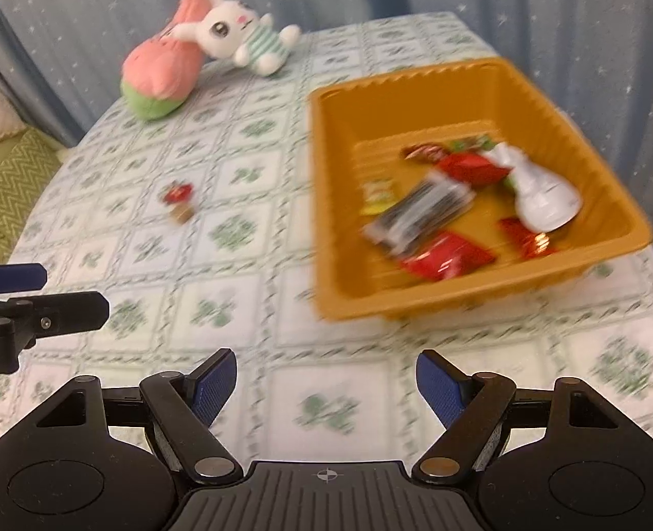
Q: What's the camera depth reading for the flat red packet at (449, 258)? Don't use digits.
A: ten inches
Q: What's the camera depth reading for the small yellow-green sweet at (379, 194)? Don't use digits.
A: thirteen inches
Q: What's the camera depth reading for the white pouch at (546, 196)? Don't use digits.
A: ten inches
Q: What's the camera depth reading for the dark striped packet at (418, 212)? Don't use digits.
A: eleven inches
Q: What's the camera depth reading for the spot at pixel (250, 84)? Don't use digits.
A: twenty-three inches
